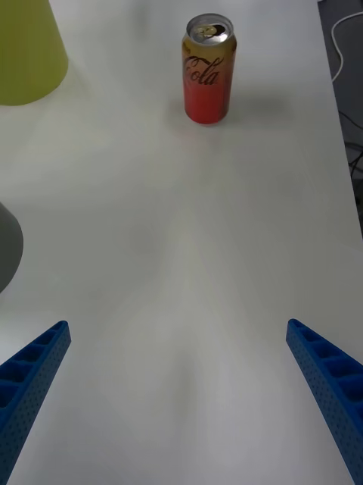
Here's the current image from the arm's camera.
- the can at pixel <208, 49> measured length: 12.7 centimeters
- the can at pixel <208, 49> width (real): 5.7 centimeters
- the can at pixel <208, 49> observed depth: 30.6 centimeters
